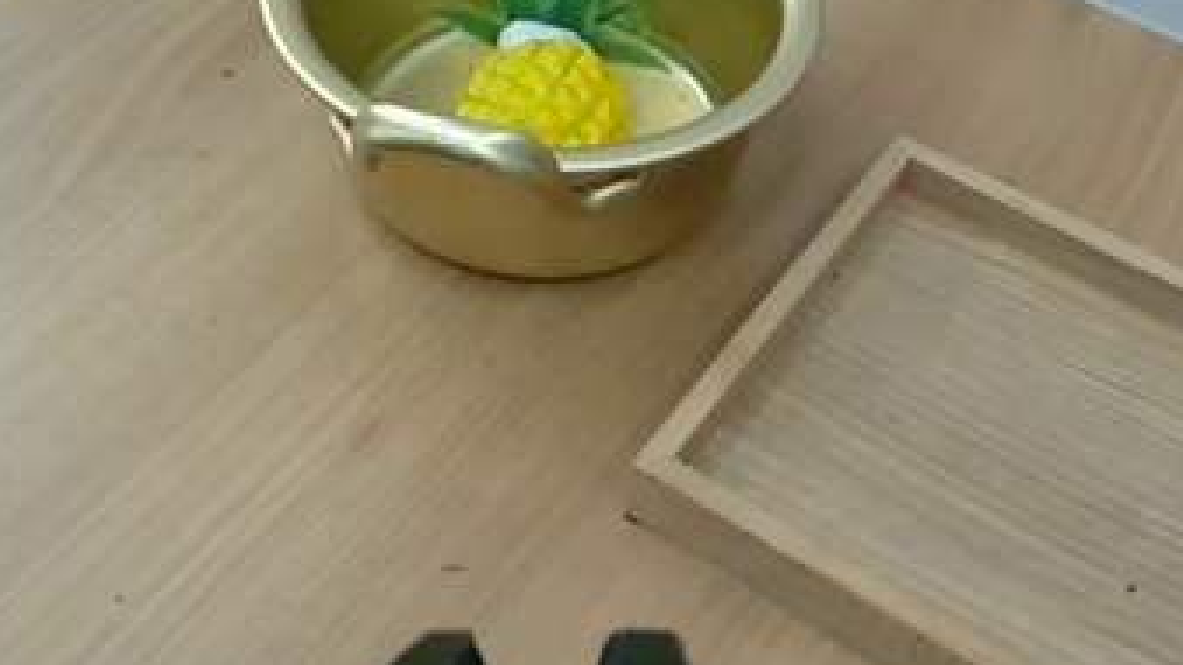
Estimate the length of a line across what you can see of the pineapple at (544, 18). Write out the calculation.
Real size ≈ 5.6 cm
Edges: (472, 34), (633, 0)
Apparent size = √((633 - 472)² + (34 - 0)²) = 165 px
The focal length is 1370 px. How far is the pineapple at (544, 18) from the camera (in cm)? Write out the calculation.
Depth = focal length · real size / apparent size = 1370 · 5.6 / 165 = 46.5 cm
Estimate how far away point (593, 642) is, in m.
0.347
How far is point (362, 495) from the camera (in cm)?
36.8
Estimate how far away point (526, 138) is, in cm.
33.4
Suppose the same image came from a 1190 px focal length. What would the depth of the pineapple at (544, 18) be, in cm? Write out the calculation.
Depth = focal length · real size / apparent size = 1190 · 5.6 / 165 = 40.4 cm
